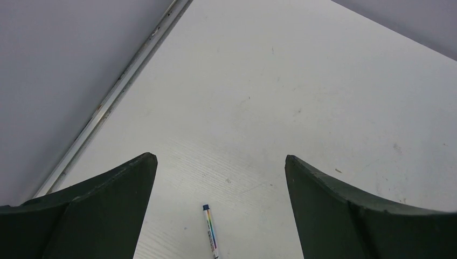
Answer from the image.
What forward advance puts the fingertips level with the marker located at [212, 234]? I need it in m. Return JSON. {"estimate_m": 0.022}
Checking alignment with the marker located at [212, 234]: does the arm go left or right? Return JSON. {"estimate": "left"}
